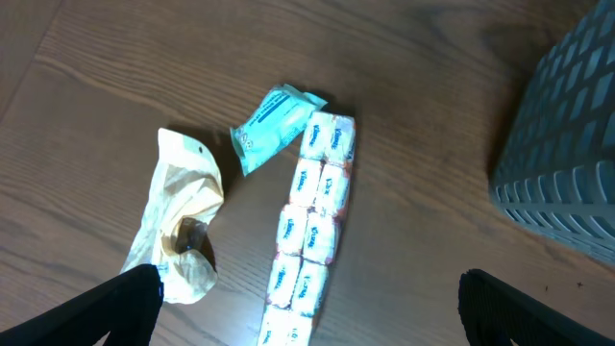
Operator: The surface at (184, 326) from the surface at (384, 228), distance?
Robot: That's roughly 28.5 centimeters.
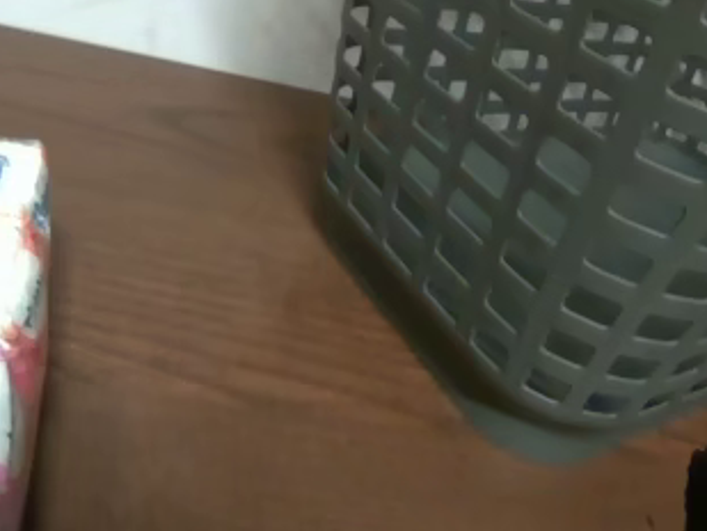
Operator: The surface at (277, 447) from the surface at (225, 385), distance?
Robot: That's roughly 3.9 centimeters.
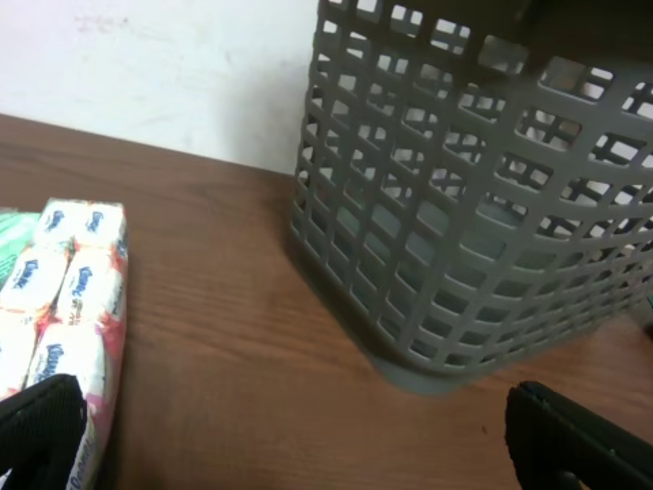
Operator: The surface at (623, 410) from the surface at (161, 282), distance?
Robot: That's roughly 41.9 centimeters.
